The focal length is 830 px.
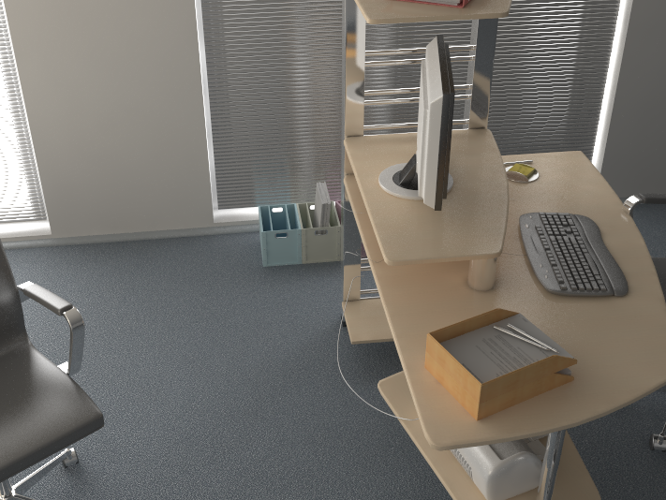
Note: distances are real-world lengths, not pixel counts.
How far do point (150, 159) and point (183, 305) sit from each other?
2.48ft

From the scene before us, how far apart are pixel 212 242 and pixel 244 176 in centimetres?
37

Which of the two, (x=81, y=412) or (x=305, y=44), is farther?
(x=305, y=44)

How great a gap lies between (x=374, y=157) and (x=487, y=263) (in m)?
0.66

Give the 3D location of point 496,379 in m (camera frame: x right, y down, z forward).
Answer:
(0.39, 0.31, 2.01)

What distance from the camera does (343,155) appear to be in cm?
312

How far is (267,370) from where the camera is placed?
3308mm

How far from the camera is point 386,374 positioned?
10.8 ft

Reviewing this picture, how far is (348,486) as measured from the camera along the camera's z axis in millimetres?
2818

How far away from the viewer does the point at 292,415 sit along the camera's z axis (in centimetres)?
310

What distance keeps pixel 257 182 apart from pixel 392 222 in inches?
67.9

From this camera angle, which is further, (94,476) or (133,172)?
(133,172)

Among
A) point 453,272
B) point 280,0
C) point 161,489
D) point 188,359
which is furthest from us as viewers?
point 280,0

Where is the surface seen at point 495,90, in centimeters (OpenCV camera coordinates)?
(80, -78, 406)

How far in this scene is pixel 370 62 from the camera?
295 centimetres

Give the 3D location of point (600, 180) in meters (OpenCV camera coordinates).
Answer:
(0.99, -0.26, 3.10)

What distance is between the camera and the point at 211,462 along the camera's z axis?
2.90m

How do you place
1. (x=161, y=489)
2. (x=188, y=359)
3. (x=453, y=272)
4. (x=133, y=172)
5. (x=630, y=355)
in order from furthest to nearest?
1. (x=133, y=172)
2. (x=188, y=359)
3. (x=161, y=489)
4. (x=453, y=272)
5. (x=630, y=355)

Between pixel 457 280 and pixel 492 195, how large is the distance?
1.06 feet

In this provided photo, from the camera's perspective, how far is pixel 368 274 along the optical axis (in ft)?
12.7

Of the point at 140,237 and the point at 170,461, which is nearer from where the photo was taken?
the point at 170,461

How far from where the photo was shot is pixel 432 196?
2.49 m

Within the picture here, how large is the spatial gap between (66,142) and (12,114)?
0.28 meters
